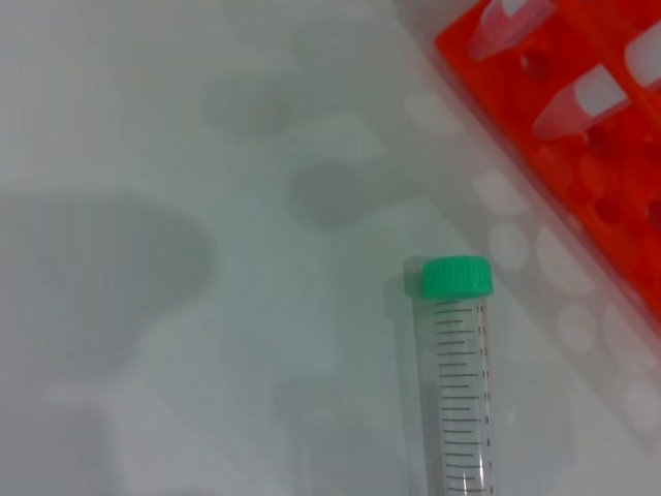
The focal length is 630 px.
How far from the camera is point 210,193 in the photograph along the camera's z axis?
0.18m

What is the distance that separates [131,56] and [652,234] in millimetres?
182

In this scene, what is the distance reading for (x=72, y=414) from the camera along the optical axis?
154 mm

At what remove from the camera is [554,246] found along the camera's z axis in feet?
0.71

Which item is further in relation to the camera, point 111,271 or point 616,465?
point 616,465

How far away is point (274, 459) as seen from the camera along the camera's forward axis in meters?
0.17

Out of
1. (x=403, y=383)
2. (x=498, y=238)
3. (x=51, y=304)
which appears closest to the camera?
(x=51, y=304)

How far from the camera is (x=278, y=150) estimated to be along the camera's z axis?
189 mm

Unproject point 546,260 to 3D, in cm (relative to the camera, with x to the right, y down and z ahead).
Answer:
(7.6, 0.3, 21.5)

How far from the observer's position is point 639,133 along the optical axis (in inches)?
9.00

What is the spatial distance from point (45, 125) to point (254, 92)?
0.06 metres

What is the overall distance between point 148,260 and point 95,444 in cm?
4.7

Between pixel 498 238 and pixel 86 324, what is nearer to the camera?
pixel 86 324

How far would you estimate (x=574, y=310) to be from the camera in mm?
215

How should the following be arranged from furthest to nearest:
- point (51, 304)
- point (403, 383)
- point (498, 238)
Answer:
1. point (498, 238)
2. point (403, 383)
3. point (51, 304)

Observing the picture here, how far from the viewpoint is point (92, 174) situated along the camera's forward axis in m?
0.17

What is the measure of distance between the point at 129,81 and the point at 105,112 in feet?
0.04

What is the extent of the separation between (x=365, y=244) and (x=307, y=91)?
0.168 feet

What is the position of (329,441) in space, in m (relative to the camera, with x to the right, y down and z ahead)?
(0.002, 0.053, 0.175)

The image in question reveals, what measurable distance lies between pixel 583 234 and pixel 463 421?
0.09 m

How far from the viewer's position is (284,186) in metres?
0.19

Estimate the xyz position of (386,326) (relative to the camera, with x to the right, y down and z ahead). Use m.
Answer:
(0.019, 0.023, 0.189)

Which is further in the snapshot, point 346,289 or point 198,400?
point 346,289
